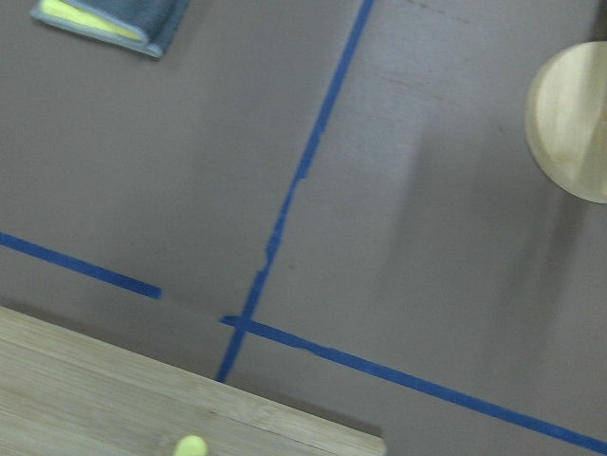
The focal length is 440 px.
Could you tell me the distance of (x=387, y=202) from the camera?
37.8 cm

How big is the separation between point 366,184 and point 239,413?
0.21m

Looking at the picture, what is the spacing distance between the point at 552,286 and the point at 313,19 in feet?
1.03

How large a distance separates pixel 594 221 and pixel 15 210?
0.49m

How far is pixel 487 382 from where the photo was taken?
14.36 inches

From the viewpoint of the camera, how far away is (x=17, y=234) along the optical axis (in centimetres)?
35.7

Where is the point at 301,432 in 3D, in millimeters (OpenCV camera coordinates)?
(-3, 158, 336)

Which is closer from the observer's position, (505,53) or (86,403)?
(86,403)

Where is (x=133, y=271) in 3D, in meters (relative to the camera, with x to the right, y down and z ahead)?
(-0.140, 0.037, 0.359)

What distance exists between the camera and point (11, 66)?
0.37m

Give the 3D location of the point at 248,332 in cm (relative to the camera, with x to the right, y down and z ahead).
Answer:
(-4.6, 8.7, 35.8)

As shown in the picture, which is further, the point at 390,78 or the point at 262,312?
the point at 390,78

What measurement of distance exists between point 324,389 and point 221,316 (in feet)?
0.34

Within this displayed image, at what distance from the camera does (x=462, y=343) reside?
367 millimetres

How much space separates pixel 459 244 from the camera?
1.237ft

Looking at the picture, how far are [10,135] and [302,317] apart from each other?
28.7 centimetres

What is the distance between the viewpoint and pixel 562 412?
365mm

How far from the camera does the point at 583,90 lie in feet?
1.28

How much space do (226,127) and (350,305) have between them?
184 mm

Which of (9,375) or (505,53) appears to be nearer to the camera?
(9,375)

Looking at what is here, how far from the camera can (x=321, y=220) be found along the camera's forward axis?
1.222ft
